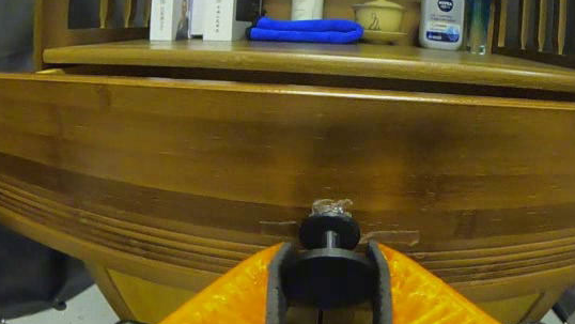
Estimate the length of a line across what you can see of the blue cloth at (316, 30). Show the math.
Actual size ≈ 13.4 cm
Edges: (249, 29), (361, 32)
Size in the image = √((361 - 249)² + (32 - 29)²) = 112 px
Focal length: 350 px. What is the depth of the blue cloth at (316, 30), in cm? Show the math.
Depth = focal length · actual size / size in the image = 350 · 13.4 / 112 = 41.9 cm
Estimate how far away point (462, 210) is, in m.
0.159
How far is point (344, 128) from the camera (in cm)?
14.7
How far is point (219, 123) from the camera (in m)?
0.149
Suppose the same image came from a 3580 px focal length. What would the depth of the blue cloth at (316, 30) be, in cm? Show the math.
Depth = focal length · actual size / size in the image = 3580 · 13.4 / 112 = 428.3 cm
